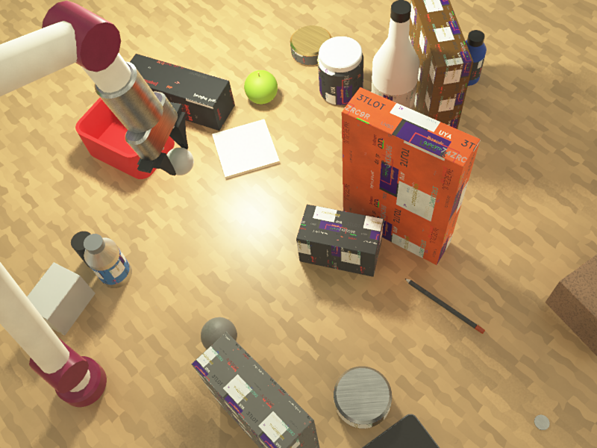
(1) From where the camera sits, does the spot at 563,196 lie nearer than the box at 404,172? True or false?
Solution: False.
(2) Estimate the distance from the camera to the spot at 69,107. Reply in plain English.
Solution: I'd say 128.7 centimeters.
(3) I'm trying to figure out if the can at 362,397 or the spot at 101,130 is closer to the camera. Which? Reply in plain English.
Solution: The can at 362,397 is nearer the lens.
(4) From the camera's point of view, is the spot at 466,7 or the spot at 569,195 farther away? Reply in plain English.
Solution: That's the spot at 466,7.
